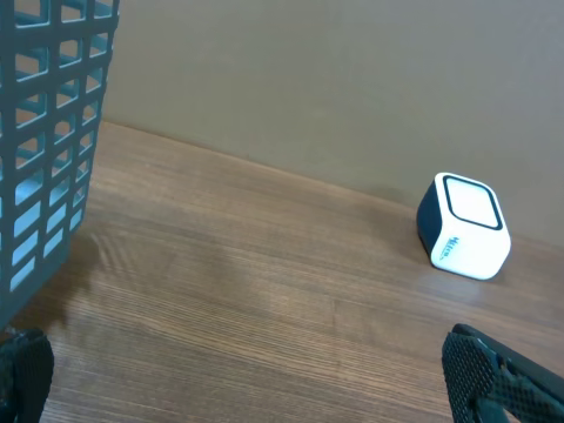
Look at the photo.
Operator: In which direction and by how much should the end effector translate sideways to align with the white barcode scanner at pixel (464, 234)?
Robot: Right by 10.1 inches
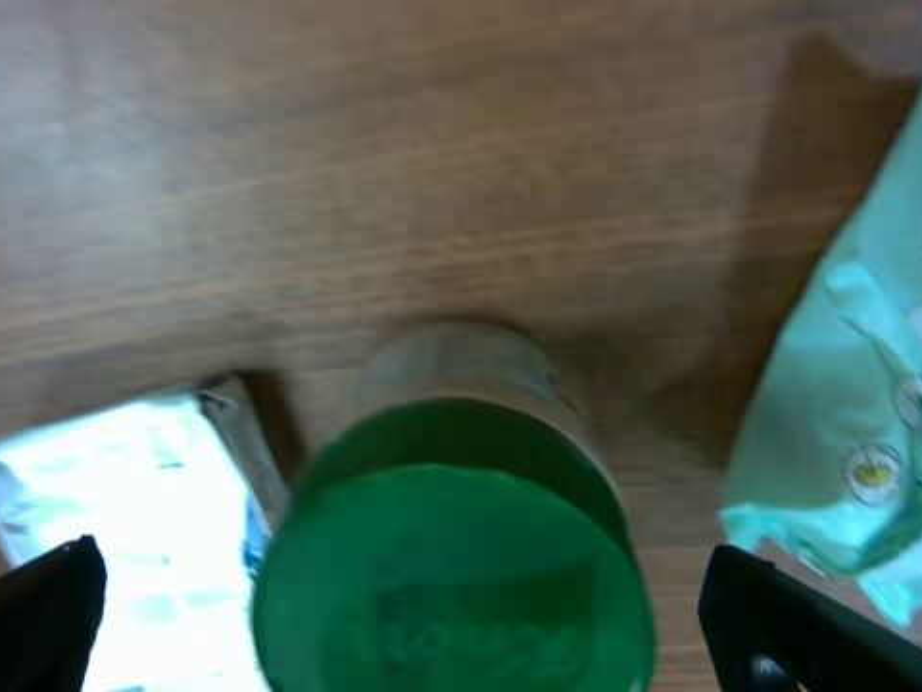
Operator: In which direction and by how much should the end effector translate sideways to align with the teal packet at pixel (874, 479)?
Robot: Right by 3.9 inches
